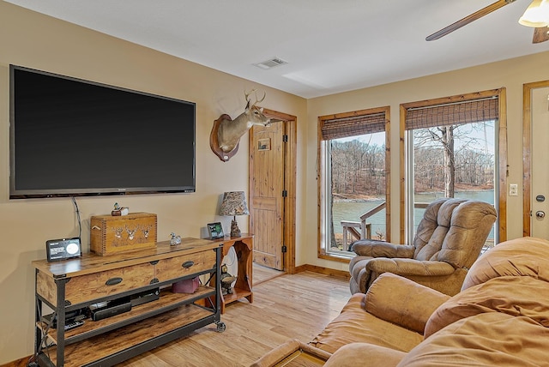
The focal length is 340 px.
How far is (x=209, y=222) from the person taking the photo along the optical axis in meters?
3.63

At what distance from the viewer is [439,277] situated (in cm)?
273

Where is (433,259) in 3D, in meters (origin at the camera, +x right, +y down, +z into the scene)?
(1.42, 0.68, 3.02)

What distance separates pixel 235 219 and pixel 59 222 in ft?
5.68

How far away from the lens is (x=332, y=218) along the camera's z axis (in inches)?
193

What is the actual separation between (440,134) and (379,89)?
0.95 metres

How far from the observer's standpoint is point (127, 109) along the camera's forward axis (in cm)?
288

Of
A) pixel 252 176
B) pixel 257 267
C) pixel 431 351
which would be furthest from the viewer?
pixel 257 267

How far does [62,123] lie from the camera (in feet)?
8.18

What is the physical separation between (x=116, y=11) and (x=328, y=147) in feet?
10.6

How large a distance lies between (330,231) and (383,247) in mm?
1467

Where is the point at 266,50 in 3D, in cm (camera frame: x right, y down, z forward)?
(-8, -127, 321)

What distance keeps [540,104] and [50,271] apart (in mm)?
4332

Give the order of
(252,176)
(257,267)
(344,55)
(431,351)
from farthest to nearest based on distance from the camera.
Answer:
(257,267), (252,176), (344,55), (431,351)

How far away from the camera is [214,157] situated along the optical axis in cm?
371

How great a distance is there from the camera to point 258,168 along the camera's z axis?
5.24 metres

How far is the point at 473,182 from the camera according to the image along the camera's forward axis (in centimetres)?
372

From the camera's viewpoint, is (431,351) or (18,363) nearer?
(431,351)

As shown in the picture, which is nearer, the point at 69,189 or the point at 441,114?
the point at 69,189

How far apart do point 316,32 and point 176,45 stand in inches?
49.7

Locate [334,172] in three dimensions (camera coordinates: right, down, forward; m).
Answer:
(0.87, -0.15, 4.88)

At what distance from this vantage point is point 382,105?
4309 mm

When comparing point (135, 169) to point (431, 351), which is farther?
point (135, 169)
